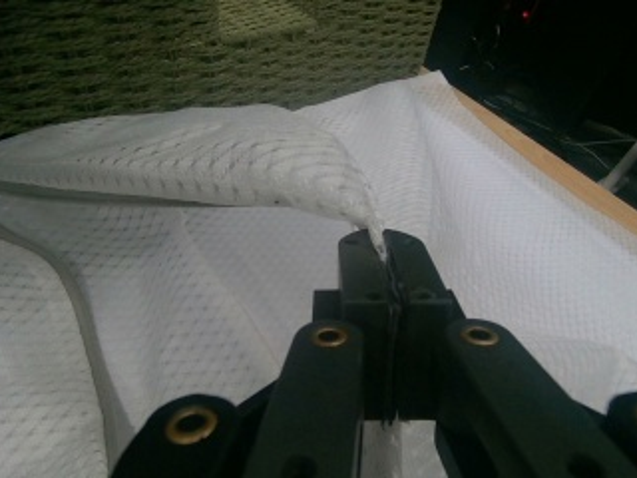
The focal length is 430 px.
### Is the gap between the camera and the woven basket located at (120, 60) smaller than 20 inches?
Yes.

### Which object has the greater depth, point (598, 60) or point (180, 60)? Use a full sentence.
Looking at point (598, 60) and point (180, 60), the one further back is point (598, 60).

### quick check: point (261, 351) or point (413, 335) closer to cam? Use a full sentence.
Measured from the camera, the closer of point (261, 351) and point (413, 335) is point (413, 335).

### From this vantage point, how far off is point (454, 222)? Use a full sentence.
The z-distance from the camera to point (454, 222) is 12.7 inches.

